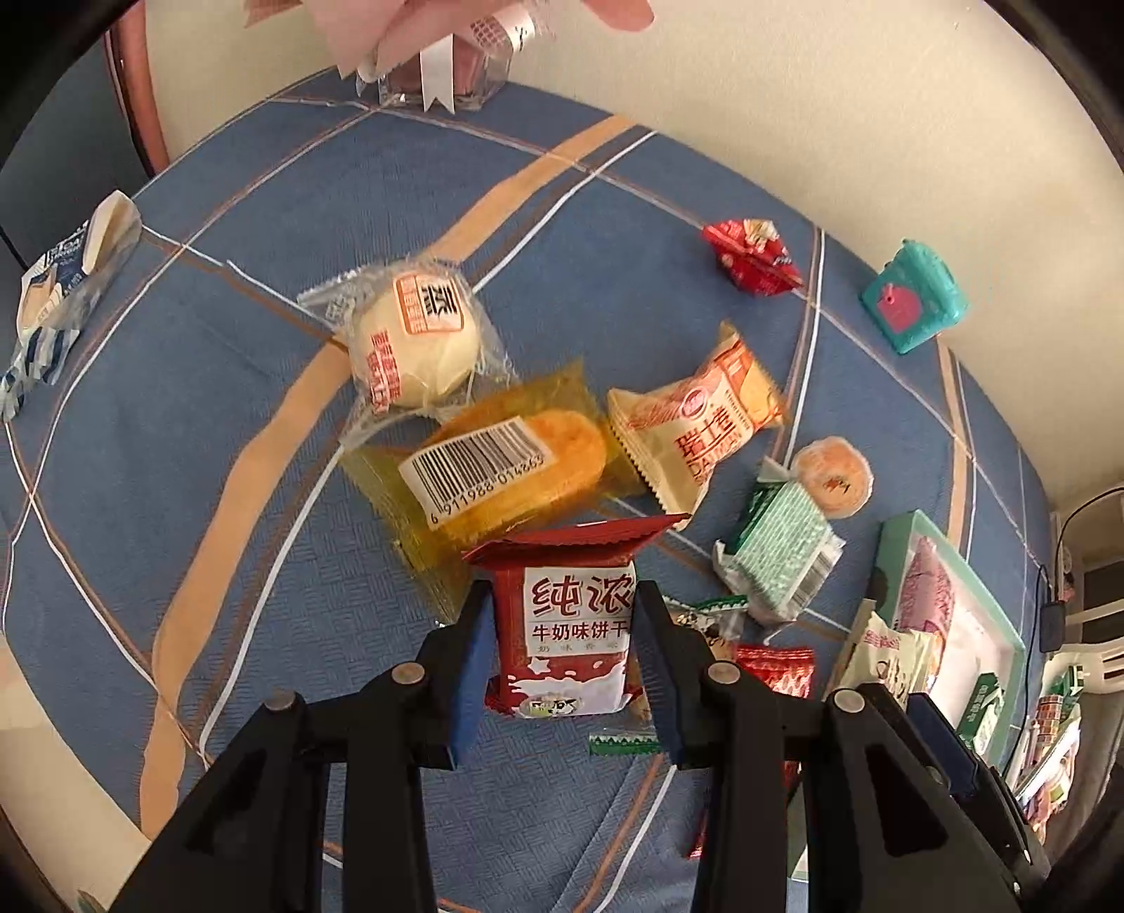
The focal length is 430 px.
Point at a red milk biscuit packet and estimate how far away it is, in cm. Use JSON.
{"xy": [563, 588], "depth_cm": 11.1}
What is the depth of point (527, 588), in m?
0.111
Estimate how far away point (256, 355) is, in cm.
17.7
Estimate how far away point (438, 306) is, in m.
0.153
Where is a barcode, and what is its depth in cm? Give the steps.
Location: (454, 473)
Endpoints: (460, 435), (493, 494)
Span in the image = sqrt((493 - 460)^2 + (494 - 435)^2) = 68 px
Real span: about 2.3 cm
Distance from the camera = focal length * real span / span in the image = 430 * 2.3 / 68 = 14.5 cm
